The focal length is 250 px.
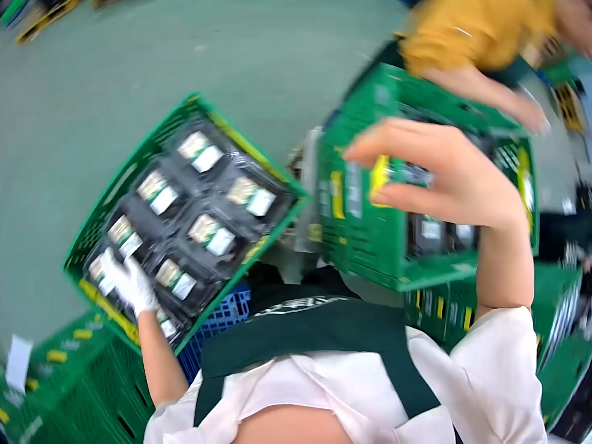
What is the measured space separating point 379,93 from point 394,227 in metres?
0.23

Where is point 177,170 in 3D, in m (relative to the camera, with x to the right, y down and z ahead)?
(-0.286, -0.123, 0.532)

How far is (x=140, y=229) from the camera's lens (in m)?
0.51

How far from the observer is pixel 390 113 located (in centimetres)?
37.1

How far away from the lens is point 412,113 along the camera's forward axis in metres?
0.48

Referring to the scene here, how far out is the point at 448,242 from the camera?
580 millimetres

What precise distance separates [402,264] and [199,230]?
17.11 inches

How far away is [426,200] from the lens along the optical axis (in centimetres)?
15.9

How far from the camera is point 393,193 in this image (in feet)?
0.54

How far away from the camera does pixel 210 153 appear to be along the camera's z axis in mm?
544

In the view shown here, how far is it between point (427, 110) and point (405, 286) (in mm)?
416

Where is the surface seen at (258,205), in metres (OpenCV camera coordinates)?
(-0.088, -0.038, 0.565)

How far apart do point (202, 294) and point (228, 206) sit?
224 millimetres

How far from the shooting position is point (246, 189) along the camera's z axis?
21.99 inches

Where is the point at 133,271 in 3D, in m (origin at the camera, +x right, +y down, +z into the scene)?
(-0.351, 0.107, 0.437)

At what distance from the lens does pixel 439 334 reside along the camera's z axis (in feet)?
3.62
